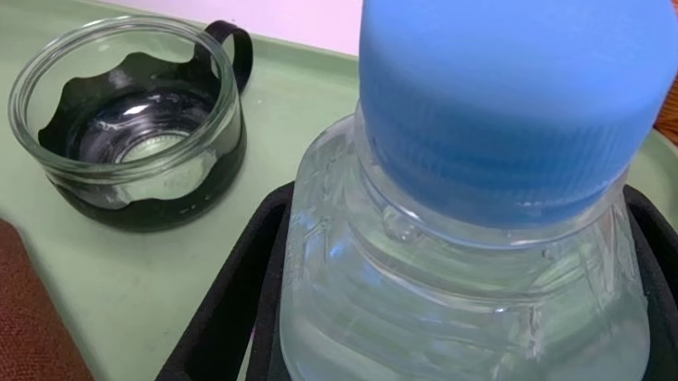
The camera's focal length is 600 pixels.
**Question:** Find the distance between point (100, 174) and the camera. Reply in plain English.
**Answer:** The camera is 20.8 cm from point (100, 174).

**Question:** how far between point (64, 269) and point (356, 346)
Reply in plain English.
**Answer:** roughly 18.6 cm

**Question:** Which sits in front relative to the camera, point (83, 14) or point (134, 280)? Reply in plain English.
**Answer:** Point (134, 280) is nearer the lens.

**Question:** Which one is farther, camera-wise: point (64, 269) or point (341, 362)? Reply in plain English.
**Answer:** Point (64, 269), it's more distant.

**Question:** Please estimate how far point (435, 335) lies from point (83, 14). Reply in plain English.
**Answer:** Around 29.4 cm.

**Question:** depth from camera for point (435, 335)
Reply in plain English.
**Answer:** It's roughly 8.5 cm from the lens.

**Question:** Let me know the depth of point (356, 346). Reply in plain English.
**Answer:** It's about 8.8 cm away.

